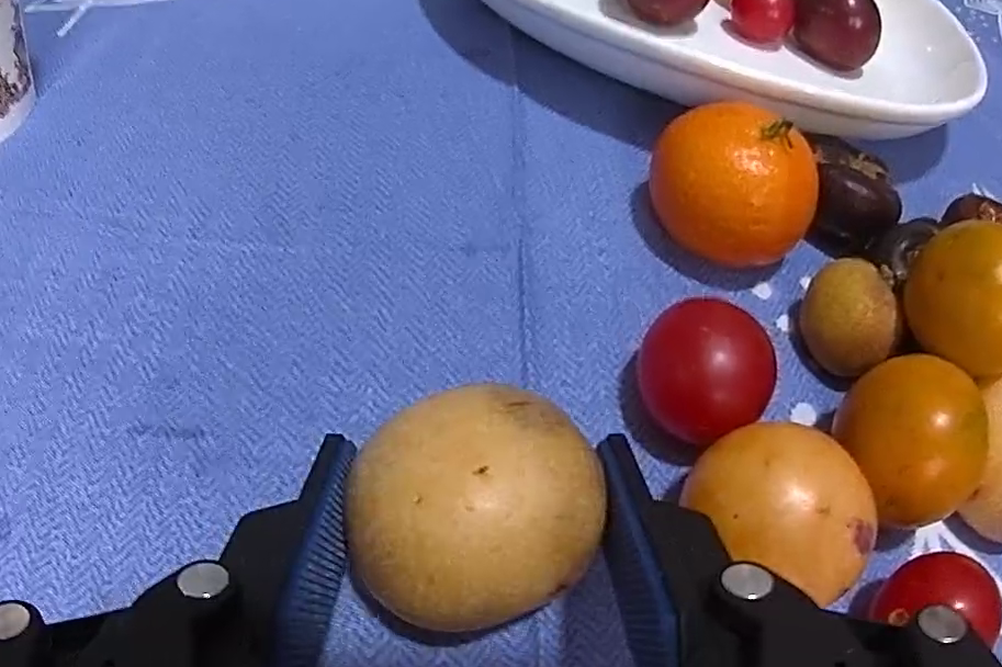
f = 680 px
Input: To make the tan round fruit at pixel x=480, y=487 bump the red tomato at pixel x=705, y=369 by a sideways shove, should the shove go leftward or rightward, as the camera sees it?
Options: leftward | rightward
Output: rightward
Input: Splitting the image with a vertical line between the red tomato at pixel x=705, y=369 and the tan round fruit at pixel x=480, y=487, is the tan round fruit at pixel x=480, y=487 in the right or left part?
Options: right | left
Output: left
